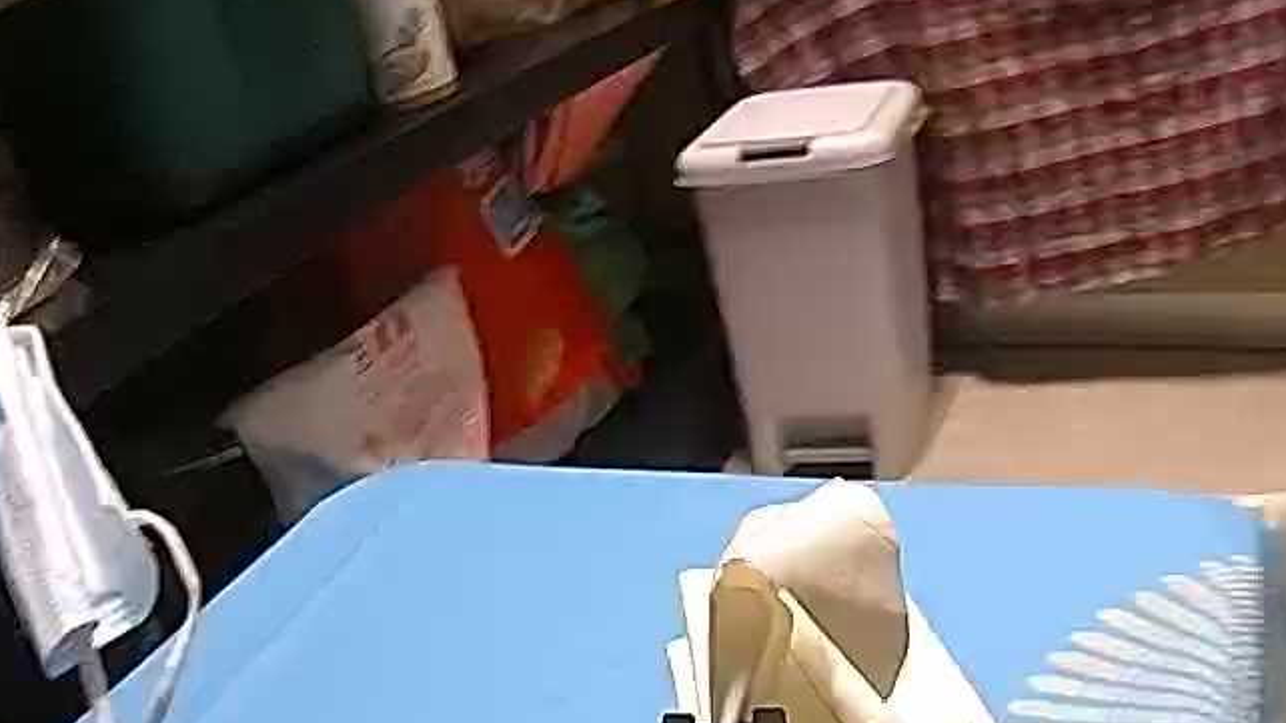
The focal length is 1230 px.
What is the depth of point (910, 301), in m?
1.180
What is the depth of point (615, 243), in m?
1.262
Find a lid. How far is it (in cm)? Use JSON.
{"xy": [814, 133], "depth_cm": 106.3}
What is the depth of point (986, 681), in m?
0.429
